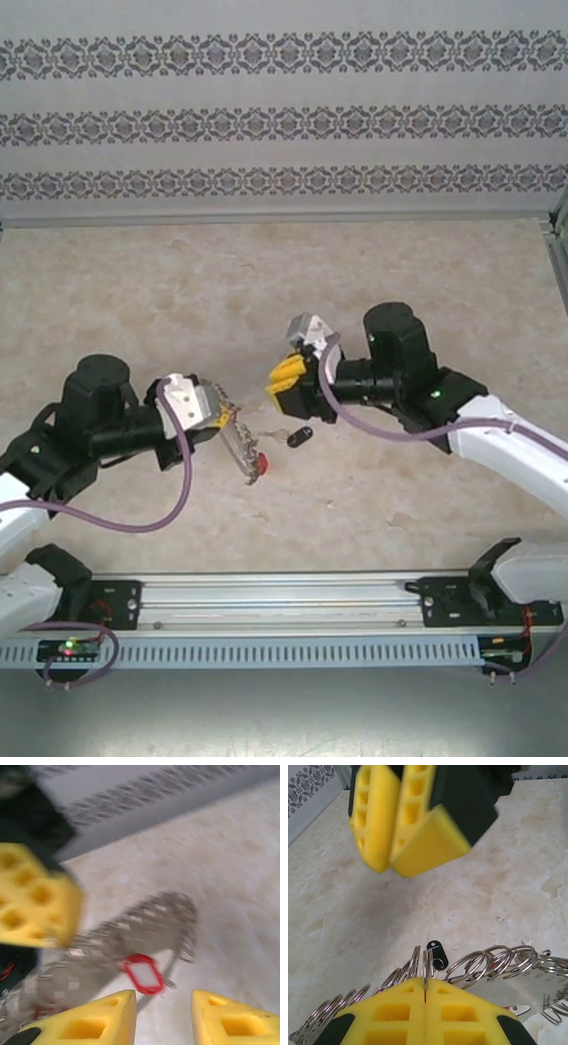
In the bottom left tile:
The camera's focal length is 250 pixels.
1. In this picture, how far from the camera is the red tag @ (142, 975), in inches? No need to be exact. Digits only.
7
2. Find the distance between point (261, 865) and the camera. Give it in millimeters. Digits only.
427
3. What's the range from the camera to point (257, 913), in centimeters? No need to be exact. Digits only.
36
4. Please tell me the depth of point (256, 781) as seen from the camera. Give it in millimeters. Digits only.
675
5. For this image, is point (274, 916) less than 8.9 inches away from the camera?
No
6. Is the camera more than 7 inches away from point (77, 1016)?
No
